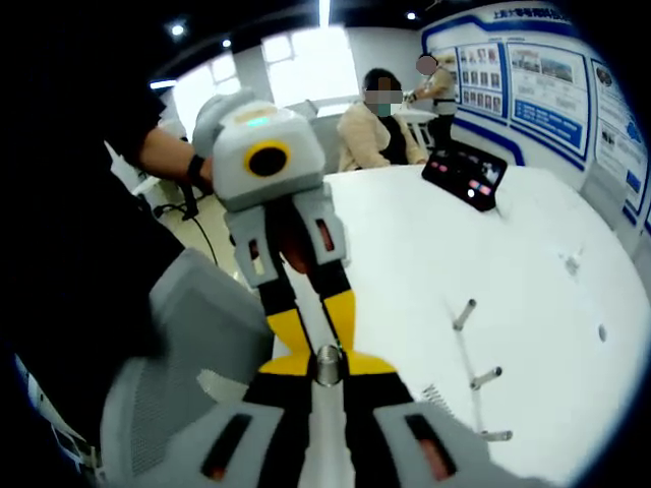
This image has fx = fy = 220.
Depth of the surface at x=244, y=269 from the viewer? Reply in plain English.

Maybe 13.6 cm.

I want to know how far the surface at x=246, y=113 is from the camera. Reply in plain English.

It's 10.0 cm away.

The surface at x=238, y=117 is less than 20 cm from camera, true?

yes

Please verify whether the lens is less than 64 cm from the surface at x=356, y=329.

yes

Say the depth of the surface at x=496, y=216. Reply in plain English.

It's 38.2 cm away.

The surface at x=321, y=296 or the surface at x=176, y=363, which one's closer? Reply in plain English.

The surface at x=321, y=296, I think.

